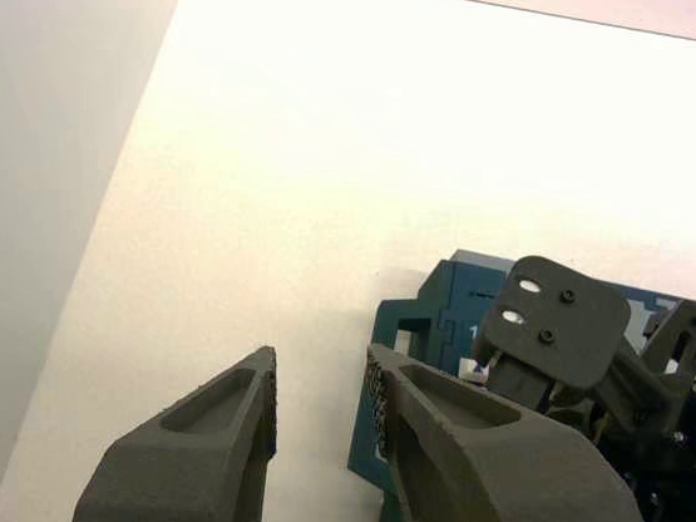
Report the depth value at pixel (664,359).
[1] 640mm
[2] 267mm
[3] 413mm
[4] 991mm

2

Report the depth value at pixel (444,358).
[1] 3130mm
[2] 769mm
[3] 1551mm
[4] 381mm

4

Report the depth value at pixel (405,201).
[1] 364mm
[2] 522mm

2

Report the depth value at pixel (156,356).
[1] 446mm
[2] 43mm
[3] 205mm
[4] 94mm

1

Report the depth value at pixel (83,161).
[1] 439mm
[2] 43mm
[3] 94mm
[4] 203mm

1

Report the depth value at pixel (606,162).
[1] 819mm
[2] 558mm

2

